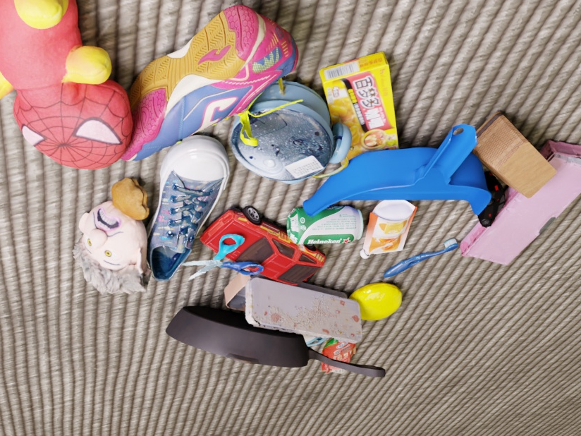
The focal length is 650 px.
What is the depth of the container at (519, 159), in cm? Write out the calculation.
Opposite edges: (481, 126), (540, 188)
Physical span ≈ 11.1 cm
Apparent span = √((540 − 481)² + (188 − 126)²) = 86 px
Depth = focal length × physical span / apparent span = 650 × 11.1 / 86 = 83.9 cm
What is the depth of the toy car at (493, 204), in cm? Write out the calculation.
Opposite edges: (492, 173), (484, 227)
Physical span ≈ 7.8 cm
Apparent span = √((492 − 484)² + (227 − 173)²) = 55 px
Depth = focal length × physical span / apparent span = 650 × 7.8 / 55 = 92.2 cm
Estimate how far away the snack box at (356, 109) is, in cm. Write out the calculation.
Opposite edges: (352, 59), (372, 150)
Physical span ≈ 11.2 cm
Apparent span = √((372 − 352)² + (150 − 59)²) = 93 px
Depth = focal length × physical span / apparent span = 650 × 11.2 / 93 = 78.3 cm
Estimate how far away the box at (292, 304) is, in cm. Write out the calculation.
Opposite edges: (224, 297), (361, 318)
Physical span ≈ 22.3 cm
Apparent span = √((361 − 224)² + (318 − 297)²) = 139 px
Depth = focal length × physical span / apparent span = 650 × 22.3 / 139 = 104.3 cm
